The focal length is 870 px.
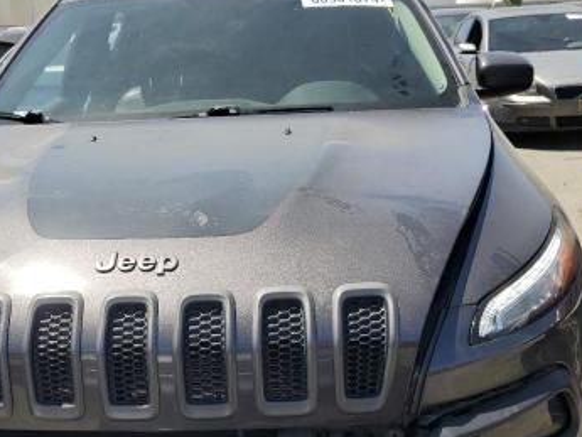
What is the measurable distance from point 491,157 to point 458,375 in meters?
0.83

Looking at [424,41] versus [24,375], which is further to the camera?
[424,41]

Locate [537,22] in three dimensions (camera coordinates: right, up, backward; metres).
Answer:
(3.07, 2.45, -11.57)

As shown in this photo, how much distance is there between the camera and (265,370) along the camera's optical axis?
1.79 metres

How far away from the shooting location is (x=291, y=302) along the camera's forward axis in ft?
6.05

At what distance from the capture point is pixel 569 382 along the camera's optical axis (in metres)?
2.03

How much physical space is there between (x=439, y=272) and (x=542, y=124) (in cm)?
856

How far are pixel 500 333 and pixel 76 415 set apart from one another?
0.94 m

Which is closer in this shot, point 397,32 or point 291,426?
point 291,426

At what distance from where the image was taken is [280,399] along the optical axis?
1806 mm

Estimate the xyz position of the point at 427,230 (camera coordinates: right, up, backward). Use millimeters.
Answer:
(315, -29, -2071)

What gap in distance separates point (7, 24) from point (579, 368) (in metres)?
68.0

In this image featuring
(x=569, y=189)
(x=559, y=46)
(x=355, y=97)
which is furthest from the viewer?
(x=559, y=46)

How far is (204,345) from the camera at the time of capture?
70.7 inches

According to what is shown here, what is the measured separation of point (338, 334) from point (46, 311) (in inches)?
24.6

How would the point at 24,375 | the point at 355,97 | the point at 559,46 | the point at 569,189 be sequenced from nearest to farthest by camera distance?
the point at 24,375 < the point at 355,97 < the point at 569,189 < the point at 559,46

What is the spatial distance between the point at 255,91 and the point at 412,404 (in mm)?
1599

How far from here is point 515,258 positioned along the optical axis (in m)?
2.09

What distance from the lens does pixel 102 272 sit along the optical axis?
74.5 inches

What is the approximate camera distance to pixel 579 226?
6.63 meters

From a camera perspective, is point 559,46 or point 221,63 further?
point 559,46

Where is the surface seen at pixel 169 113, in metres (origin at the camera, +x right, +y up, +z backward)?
(-0.43, 0.37, -3.07)

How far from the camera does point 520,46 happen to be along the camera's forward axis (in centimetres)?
1109
